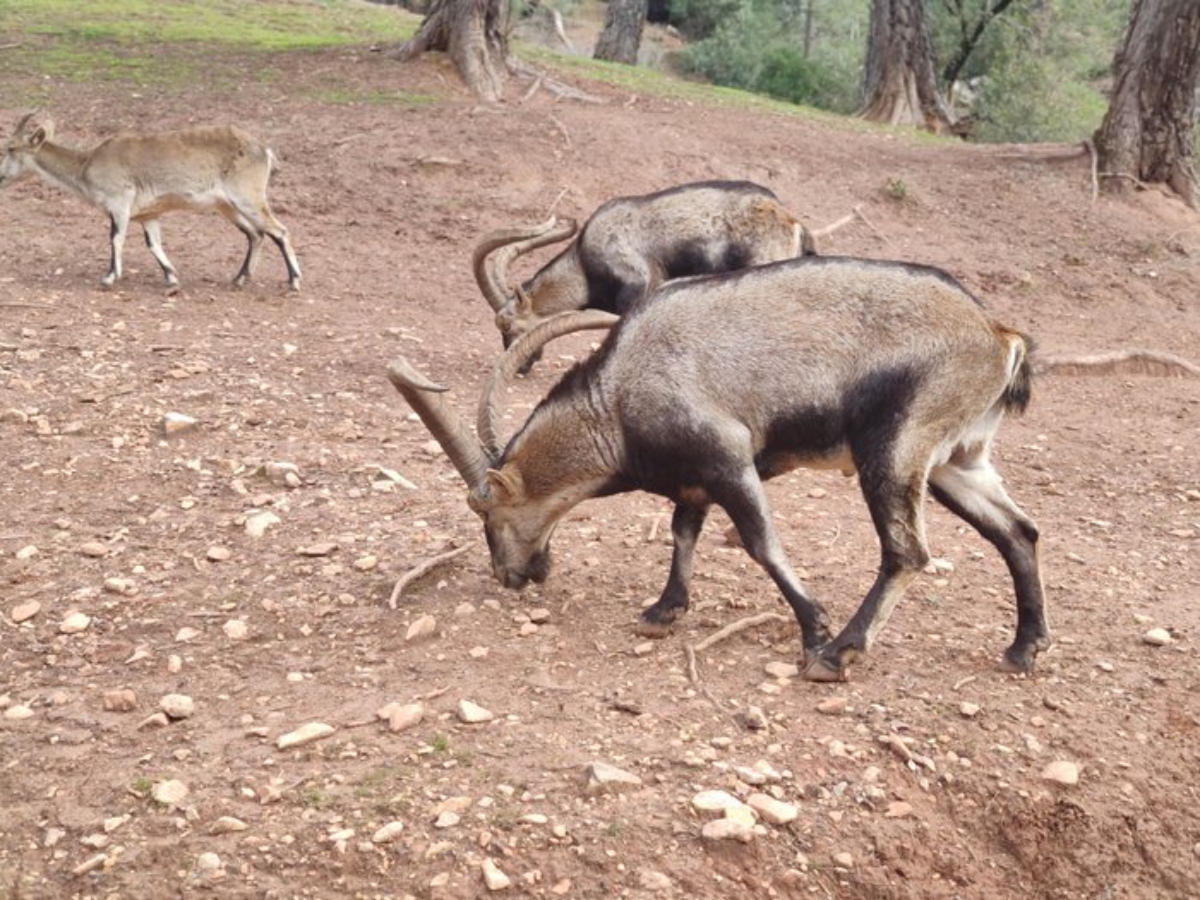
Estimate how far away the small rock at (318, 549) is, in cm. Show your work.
Edge pixels: (296, 552), (338, 547)
Real size: about 23.5 cm
Apparent size = sqrt((338 - 296)^2 + (552 - 547)^2) = 42 px
Focal length: about 1210 px
Distance from the camera = focal length * real size / apparent size = 1210 * 23.5 / 42 = 677.0 cm
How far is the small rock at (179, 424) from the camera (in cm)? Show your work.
Edge pixels: (160, 426), (197, 420)
Real size: about 25.6 cm
Apparent size = sqrt((197 - 160)^2 + (426 - 420)^2) = 37 px
Distance from the camera = focal length * real size / apparent size = 1210 * 25.6 / 37 = 837.2 cm
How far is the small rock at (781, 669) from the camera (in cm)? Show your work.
Edge pixels: (763, 668), (798, 673)
Real size: about 17.0 cm
Apparent size = sqrt((798 - 763)^2 + (673 - 668)^2) = 35 px
Distance from the camera = focal length * real size / apparent size = 1210 * 17.0 / 35 = 587.7 cm
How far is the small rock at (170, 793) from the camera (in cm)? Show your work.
Edge pixels: (150, 792), (189, 792)
Real size: about 14.8 cm
Apparent size = 189 - 150 = 39 px
Distance from the camera = focal length * real size / apparent size = 1210 * 14.8 / 39 = 459.2 cm
